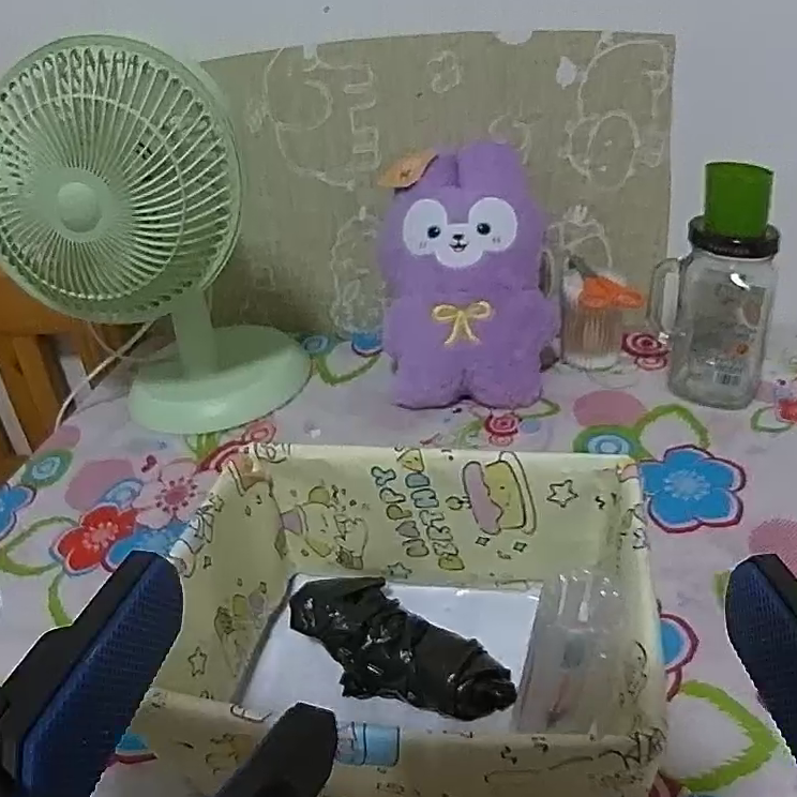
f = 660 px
Sliding the camera sideways to get the green desk fan out of the shot quickest, which way should it move, right or left?
Right.
To reach the green desk fan from the image centre, should the gripper move away from or towards the image's left edge?
Towards.
As a shutter curtain closes across the frame starting from the right, which is hidden last, the green lid or the purple plush?
The purple plush.
After turning the picture upside down, would the green lid end up nearer the top edge than the purple plush?
No.
Which would a vertical shutter slit moving right-to-left across the frame expose first, the purple plush or the green lid?
The green lid.
After rotating the image 180 degrees, would the purple plush be shown higher than the green lid?
Yes.
